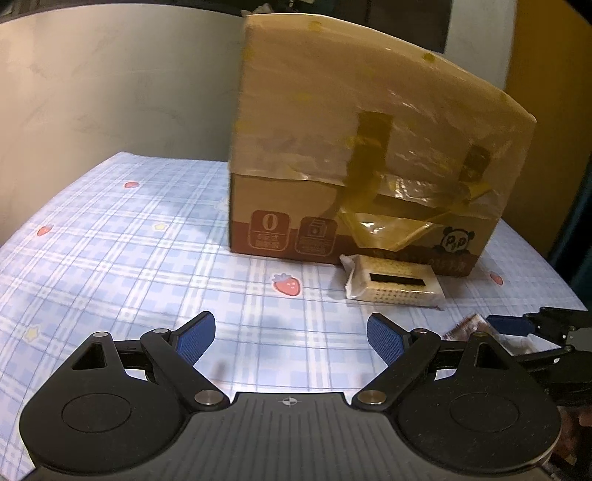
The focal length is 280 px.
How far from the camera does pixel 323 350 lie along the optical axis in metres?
0.20

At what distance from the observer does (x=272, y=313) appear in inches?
8.75

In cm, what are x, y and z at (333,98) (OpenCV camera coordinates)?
(3.0, -11.3, 18.5)

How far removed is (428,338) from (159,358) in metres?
0.09

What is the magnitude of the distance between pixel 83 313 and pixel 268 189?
202mm

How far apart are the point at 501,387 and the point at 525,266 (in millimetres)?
438

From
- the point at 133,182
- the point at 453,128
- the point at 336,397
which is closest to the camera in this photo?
the point at 336,397

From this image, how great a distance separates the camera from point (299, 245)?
0.887 ft

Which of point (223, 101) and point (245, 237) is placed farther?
point (223, 101)

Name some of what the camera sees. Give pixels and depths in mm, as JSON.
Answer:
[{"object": "tall cardboard box", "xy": [363, 155], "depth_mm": 211}]

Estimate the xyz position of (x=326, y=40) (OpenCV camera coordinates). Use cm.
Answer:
(2.4, -15.1, 15.6)

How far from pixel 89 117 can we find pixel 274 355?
106.2 cm

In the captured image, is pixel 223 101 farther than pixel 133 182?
Yes

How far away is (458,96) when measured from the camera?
0.17m

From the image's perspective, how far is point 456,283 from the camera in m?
0.28

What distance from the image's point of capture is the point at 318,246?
0.27 m

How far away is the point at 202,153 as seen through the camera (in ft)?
4.22

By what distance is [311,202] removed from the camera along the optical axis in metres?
0.24
